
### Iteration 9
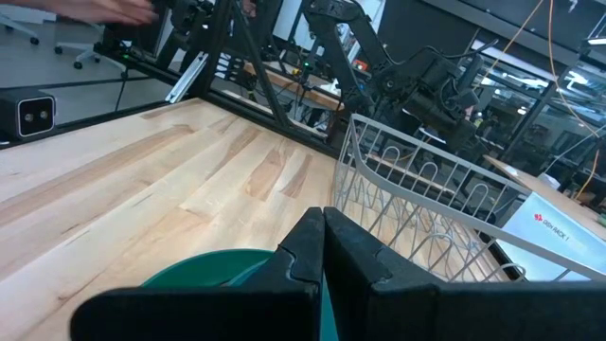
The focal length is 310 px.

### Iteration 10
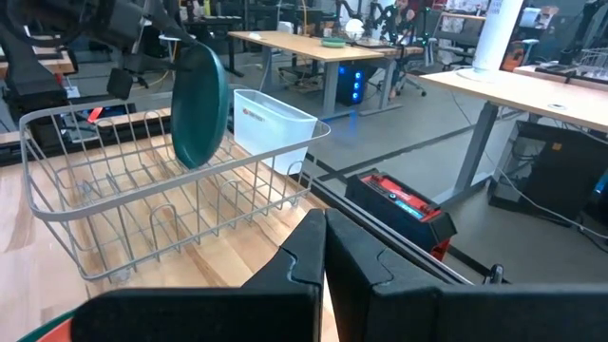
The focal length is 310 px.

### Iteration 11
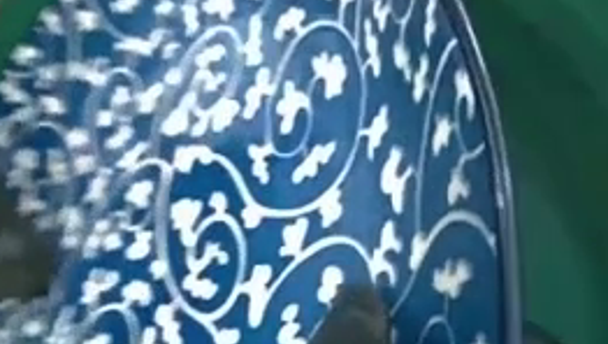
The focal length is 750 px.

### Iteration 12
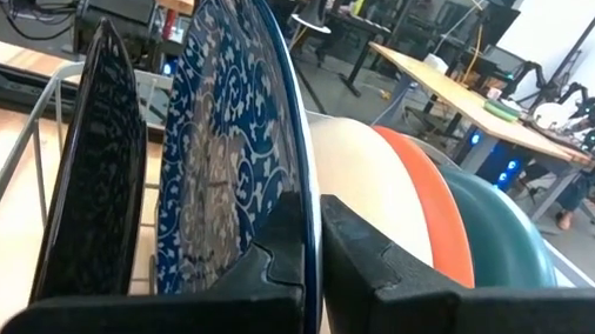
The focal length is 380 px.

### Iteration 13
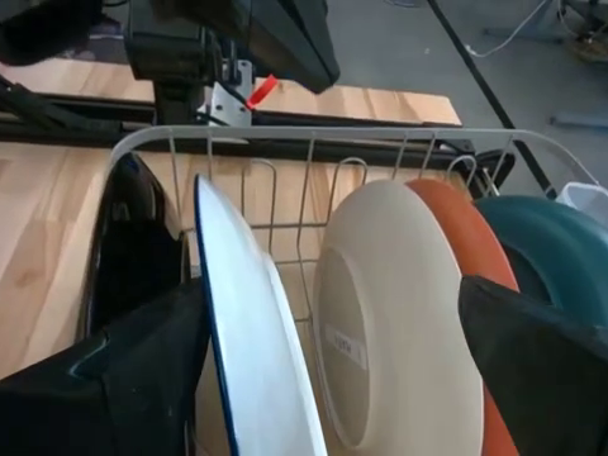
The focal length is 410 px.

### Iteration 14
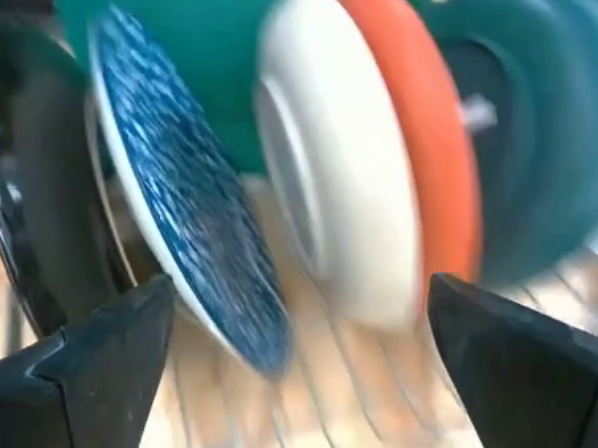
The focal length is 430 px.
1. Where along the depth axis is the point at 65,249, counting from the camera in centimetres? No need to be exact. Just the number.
16
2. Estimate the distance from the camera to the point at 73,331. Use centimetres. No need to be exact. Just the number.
7
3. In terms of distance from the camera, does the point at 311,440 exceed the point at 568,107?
yes
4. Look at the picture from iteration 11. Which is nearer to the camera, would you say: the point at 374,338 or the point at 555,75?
point at 374,338
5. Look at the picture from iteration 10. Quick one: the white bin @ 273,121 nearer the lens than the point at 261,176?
yes
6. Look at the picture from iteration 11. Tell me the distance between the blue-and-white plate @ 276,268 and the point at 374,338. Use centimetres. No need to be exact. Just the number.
7
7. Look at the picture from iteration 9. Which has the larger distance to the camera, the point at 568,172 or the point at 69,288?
point at 568,172
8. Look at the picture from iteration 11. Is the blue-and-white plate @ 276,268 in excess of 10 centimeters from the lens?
yes
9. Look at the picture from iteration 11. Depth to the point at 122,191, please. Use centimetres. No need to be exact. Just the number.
19
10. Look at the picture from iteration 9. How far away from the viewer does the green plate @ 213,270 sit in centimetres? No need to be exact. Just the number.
26
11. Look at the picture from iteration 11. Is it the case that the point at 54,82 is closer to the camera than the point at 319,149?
no
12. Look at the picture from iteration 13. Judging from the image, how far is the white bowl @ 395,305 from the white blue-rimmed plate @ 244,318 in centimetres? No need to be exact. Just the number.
12
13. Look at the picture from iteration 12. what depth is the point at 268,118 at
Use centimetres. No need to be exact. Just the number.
13
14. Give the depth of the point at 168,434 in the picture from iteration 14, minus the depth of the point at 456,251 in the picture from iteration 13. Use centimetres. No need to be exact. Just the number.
8
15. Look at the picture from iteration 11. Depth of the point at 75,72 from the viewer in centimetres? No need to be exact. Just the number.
20
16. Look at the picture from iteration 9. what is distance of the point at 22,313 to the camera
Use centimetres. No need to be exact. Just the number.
20
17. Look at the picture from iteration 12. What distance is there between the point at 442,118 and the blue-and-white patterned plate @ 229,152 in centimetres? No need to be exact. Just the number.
402
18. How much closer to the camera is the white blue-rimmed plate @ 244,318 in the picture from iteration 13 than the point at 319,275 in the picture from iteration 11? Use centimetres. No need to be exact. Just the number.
4
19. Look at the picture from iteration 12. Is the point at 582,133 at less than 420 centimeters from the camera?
yes
